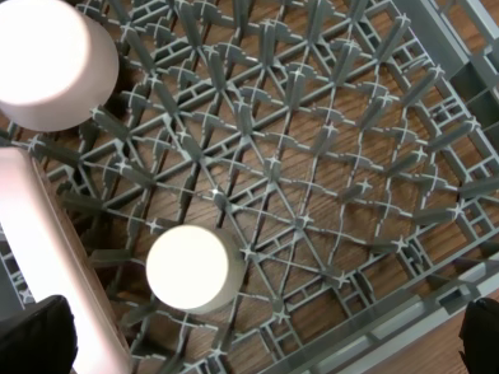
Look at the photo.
Gripper needs to face the grey dish rack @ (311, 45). What's the shift across and up/down in centimeters? Spell it out.
=> four centimetres right, one centimetre up
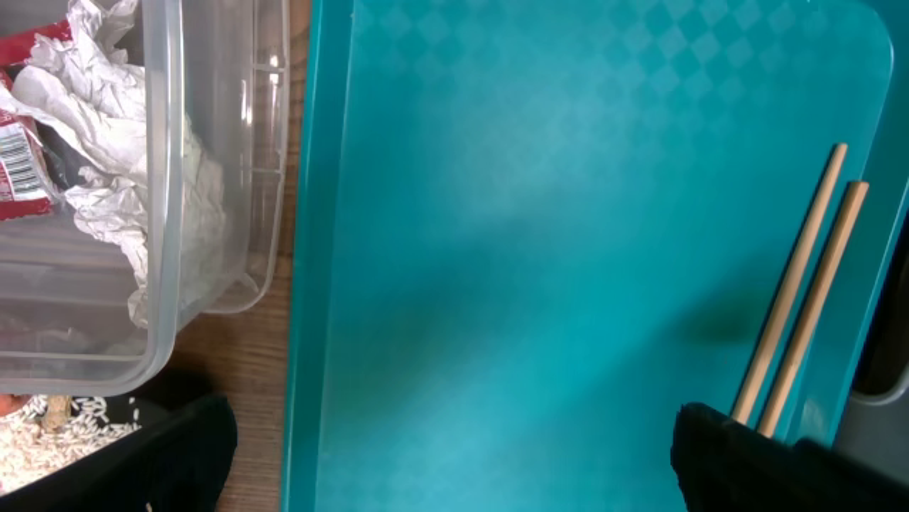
Gripper needs to face the teal tray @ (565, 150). What's the shift across and up/down in centimeters? Spell it out.
=> six centimetres right, two centimetres up
